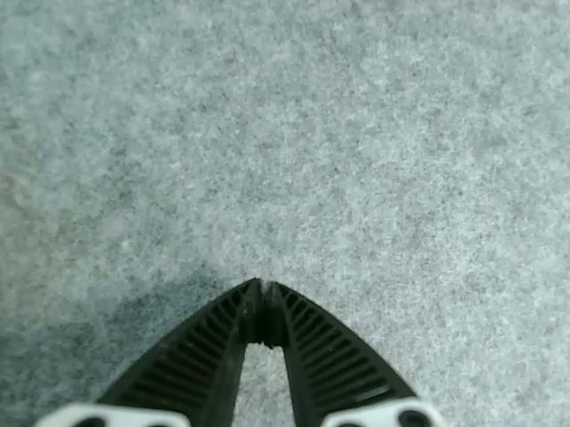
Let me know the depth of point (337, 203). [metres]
The camera is 0.152 metres from point (337, 203).
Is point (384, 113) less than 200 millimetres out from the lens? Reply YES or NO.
YES
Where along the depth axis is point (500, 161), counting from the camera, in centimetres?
Roughly 17.5 centimetres from the viewpoint.
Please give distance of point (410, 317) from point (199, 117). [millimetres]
Roughly 107 millimetres in a straight line.
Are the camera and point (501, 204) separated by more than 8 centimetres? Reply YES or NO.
YES
